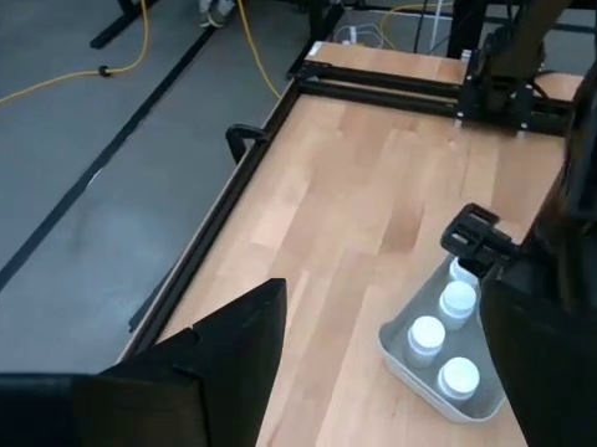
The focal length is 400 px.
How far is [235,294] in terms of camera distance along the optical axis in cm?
57.5

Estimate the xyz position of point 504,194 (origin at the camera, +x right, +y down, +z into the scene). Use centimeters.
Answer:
(32.5, -4.6, 60.8)

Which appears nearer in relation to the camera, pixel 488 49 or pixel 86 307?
pixel 488 49

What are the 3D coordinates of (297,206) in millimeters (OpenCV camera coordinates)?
(0, -27, 652)

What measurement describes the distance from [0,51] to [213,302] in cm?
327.2

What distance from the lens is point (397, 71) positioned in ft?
2.68

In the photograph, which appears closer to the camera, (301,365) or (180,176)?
(301,365)

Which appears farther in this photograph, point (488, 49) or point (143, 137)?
point (143, 137)

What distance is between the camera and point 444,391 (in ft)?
1.32

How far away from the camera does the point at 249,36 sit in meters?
2.64

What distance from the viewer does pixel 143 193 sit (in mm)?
1935

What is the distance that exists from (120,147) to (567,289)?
2254 mm

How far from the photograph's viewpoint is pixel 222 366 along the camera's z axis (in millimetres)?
68

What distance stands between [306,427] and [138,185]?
1742 mm

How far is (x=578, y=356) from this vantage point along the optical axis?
0.202 feet

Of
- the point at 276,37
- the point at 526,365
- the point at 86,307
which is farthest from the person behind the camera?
the point at 276,37

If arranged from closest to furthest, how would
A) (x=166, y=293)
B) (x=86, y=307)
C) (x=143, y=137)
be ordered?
(x=166, y=293)
(x=86, y=307)
(x=143, y=137)

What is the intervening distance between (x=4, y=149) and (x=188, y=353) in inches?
106.84

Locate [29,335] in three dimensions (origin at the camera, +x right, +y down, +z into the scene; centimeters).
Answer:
(-99.7, 41.9, 157.9)

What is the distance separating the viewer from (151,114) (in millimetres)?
2294

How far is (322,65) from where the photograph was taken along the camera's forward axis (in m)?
0.84

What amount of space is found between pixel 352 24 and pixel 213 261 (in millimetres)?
2352

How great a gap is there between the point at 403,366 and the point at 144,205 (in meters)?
1.68
